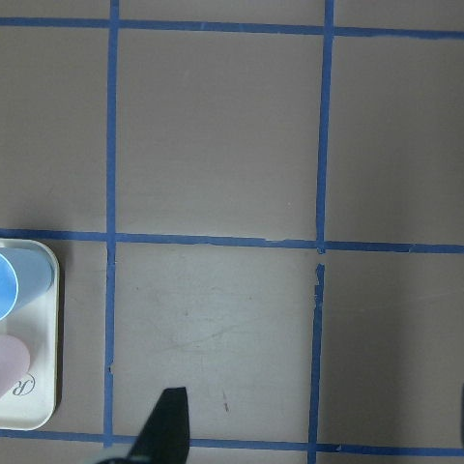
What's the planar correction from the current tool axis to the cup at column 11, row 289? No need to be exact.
left: 31 centimeters, then down: 4 centimeters
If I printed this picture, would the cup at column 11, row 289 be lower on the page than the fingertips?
no
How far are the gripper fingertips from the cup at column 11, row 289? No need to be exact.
approximately 43 centimeters
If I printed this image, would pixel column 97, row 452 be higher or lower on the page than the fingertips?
lower
